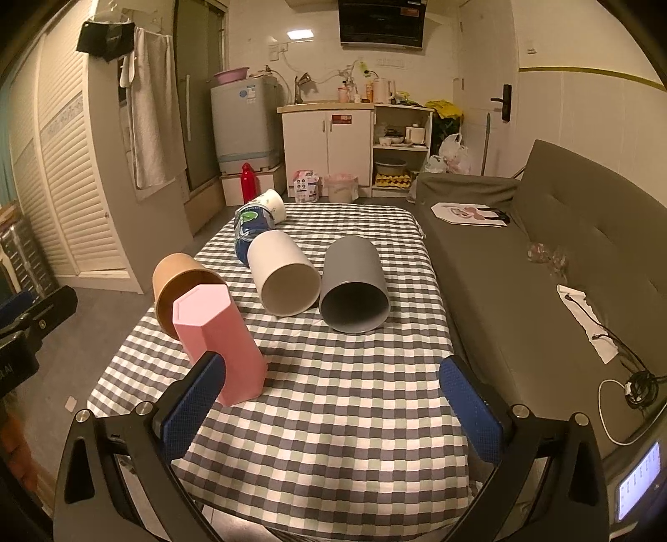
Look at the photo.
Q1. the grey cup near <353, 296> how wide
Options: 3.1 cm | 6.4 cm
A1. 6.4 cm

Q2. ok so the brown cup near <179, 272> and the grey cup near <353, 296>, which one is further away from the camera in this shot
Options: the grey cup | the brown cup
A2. the grey cup

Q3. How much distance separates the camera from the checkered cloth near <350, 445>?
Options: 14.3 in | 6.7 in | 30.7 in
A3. 6.7 in

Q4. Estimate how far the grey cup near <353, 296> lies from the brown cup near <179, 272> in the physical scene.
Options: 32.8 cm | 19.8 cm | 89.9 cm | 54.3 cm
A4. 19.8 cm

